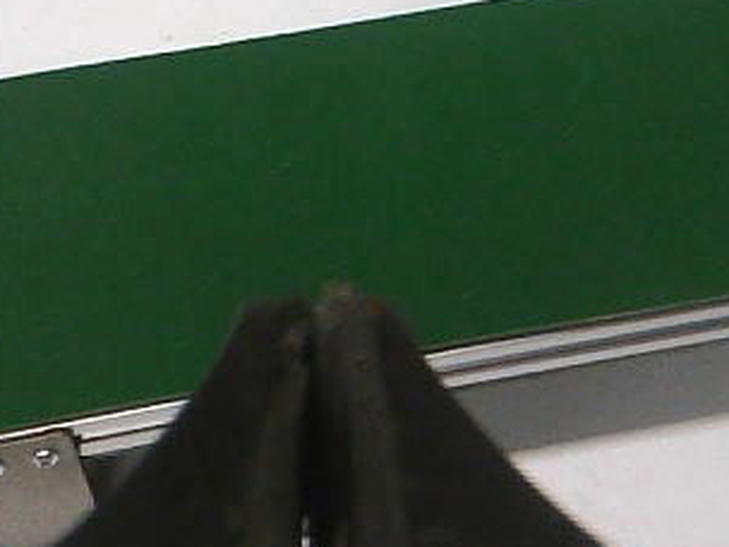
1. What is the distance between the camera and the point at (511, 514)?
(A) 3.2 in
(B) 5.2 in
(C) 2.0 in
A
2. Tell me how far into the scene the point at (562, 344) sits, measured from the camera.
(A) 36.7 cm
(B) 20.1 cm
A
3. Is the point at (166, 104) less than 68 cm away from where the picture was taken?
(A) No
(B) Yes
B
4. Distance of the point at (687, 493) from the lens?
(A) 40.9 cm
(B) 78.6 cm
A
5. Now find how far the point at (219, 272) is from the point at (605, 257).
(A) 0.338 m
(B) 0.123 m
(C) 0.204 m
B
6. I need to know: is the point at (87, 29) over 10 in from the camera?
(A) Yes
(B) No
A
